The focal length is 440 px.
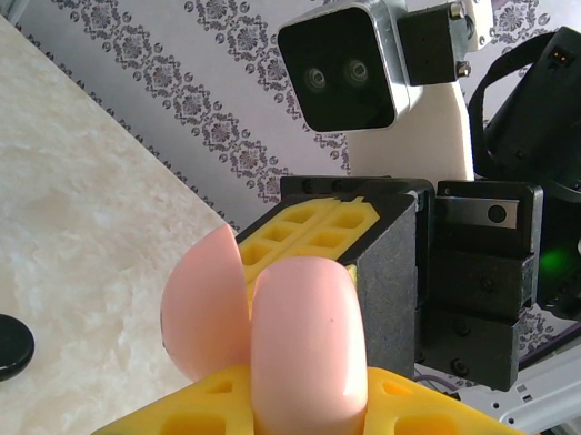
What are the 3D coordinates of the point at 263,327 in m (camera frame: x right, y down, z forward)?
(-0.004, 0.019, 0.073)

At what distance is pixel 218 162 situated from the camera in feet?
2.333

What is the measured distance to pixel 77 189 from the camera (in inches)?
19.19

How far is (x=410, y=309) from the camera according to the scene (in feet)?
0.439

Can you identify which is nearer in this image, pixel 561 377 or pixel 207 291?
pixel 207 291

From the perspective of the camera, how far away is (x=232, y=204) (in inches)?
28.90

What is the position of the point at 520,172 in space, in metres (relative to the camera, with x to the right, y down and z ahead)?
(0.103, -0.020, 0.193)

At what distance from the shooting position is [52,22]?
0.674 meters

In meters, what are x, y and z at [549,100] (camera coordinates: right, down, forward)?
(0.109, -0.050, 0.181)

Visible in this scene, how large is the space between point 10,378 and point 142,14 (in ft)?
1.745

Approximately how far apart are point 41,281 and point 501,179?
1.208ft

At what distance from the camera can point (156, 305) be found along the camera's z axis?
0.454m

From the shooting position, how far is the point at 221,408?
0.070 meters

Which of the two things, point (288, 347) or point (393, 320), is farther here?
point (393, 320)

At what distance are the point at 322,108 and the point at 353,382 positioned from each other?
0.117 metres

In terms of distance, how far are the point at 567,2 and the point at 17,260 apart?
2.206ft

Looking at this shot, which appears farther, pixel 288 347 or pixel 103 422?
pixel 103 422

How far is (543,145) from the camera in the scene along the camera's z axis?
0.608ft

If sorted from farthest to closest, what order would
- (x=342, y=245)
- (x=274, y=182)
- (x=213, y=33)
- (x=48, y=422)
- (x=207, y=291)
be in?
(x=274, y=182) > (x=213, y=33) > (x=48, y=422) > (x=342, y=245) > (x=207, y=291)

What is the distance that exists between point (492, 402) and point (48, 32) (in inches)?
30.65

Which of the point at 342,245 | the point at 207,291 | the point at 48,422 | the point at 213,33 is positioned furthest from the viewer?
the point at 213,33

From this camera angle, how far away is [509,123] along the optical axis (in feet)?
0.641

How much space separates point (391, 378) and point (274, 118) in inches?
24.40
